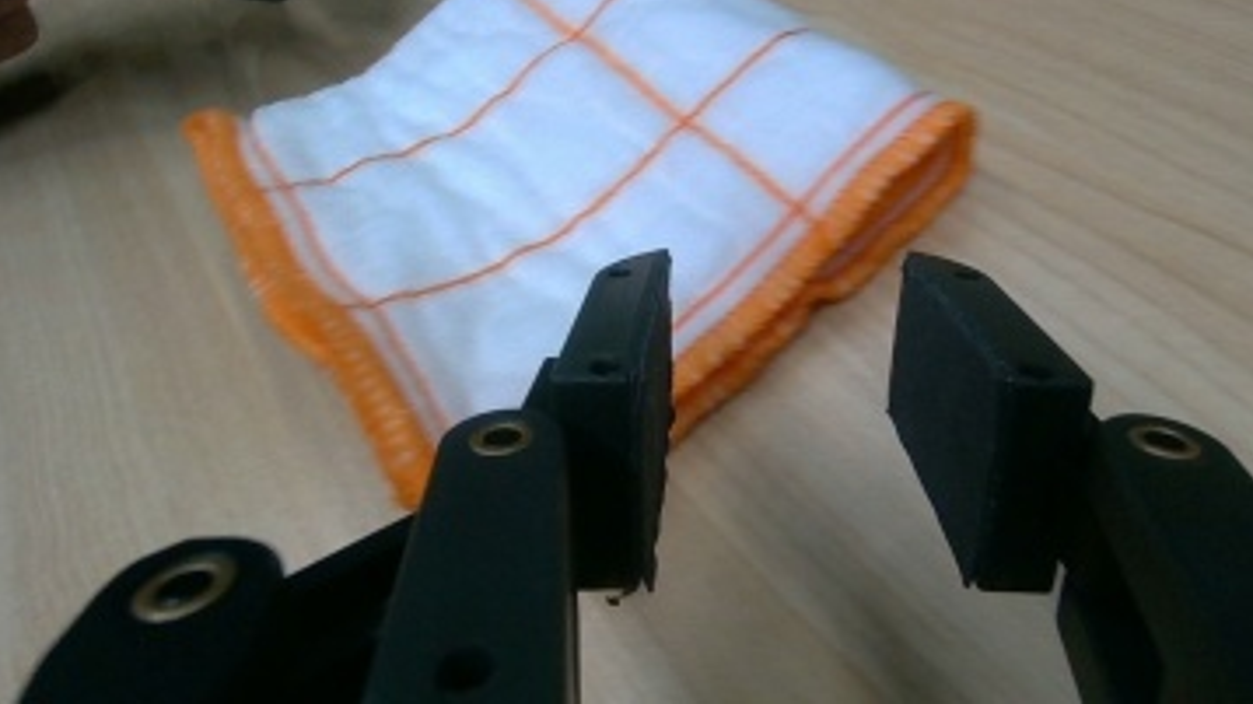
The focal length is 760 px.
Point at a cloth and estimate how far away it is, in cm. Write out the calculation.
Location: (610, 113)
Edges: (308, 349), (853, 46)
Size in pixels = √((853 − 308)² + (349 − 46)²) = 624 px
Real size ≈ 13.2 cm
Depth = focal length × real size ÷ size in pixels = 760 × 13.2 ÷ 624 = 16.1 cm
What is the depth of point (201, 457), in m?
0.164
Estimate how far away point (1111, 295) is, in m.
0.154
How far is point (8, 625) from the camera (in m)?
0.147
